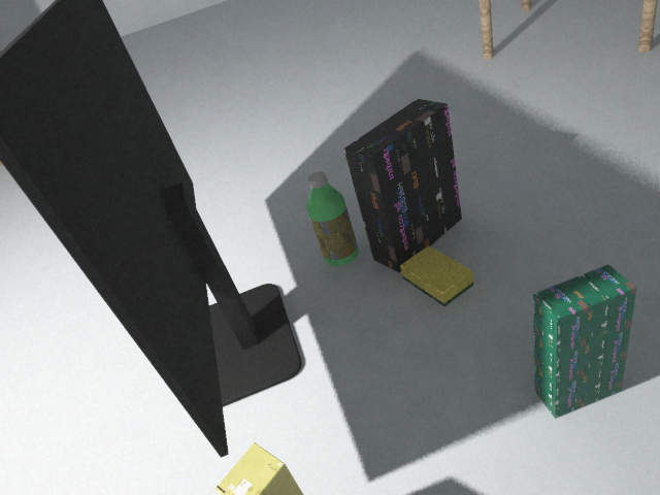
[request] For this image, determine the depth of the box at (406, 182). I need it in millimetres.
[reply] 775 mm
[request] i need the depth for the monitor at (129, 217)
I need it in millimetres.
[reply] 465 mm
[request] From the camera, how far is the bottle at (331, 222), in millimetres?
[reply] 839 mm
[request] Camera distance of the point at (2, 269), in millimetres?
[reply] 1207 mm
[request] How far into the scene is the point at (83, 245), counting from the camera, in millimetres?
[reply] 336 mm
[request] Who's closer to the camera, the point at (303, 427) or the point at (13, 426)?
[reply] the point at (303, 427)
[request] the camera and the point at (396, 224) more than 2000 mm apart?
[reply] no
